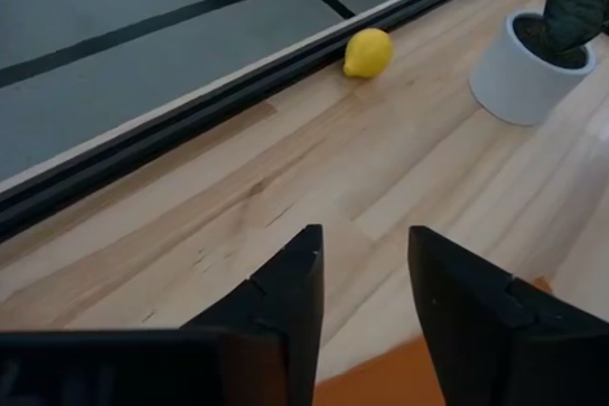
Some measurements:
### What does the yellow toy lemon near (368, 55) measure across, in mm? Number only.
44

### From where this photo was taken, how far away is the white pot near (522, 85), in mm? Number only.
401

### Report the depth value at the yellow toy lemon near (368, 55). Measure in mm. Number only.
398

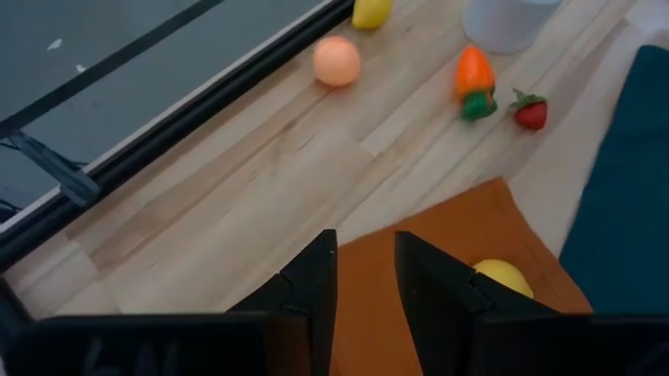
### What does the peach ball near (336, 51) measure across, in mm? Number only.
50

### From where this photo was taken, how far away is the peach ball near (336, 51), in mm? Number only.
354

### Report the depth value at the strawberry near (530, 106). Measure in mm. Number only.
369

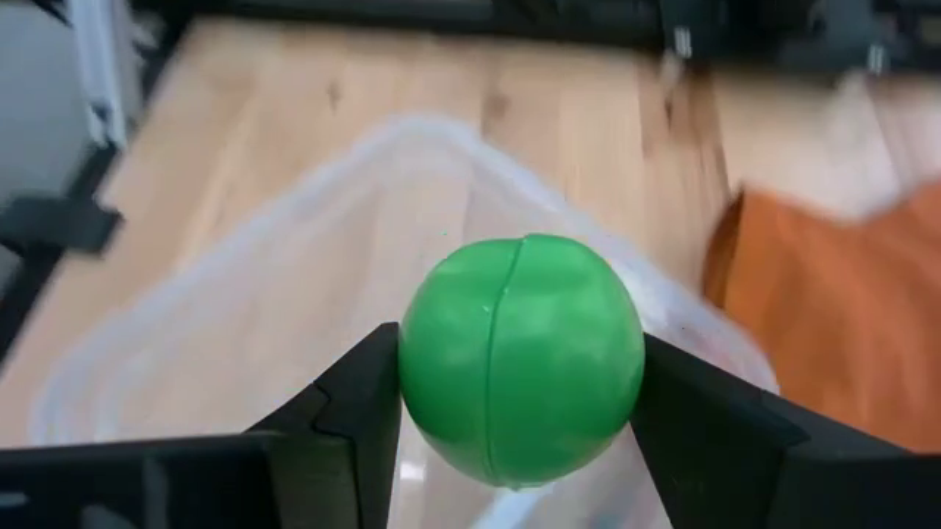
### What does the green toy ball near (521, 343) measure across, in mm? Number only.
44

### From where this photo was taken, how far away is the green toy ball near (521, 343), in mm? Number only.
77

